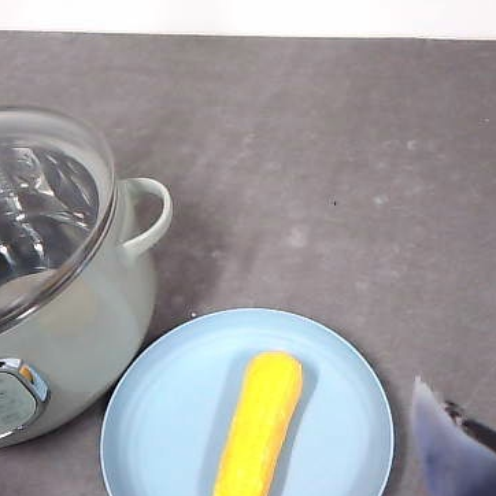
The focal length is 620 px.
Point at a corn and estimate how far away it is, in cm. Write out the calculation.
Pixel: (258, 443)
Edges: (226, 439), (280, 454)
Size in pixels = sqrt((280 - 226)**2 + (454 - 439)**2) = 56 px
Actual size ~ 3.7 cm
Distance = focal length * actual size / size in pixels = 620 * 3.7 / 56 = 41.0 cm
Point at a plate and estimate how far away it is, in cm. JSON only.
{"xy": [165, 472], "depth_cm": 43.1}
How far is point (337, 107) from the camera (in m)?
0.666
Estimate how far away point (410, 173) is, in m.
0.585
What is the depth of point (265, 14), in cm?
77.1
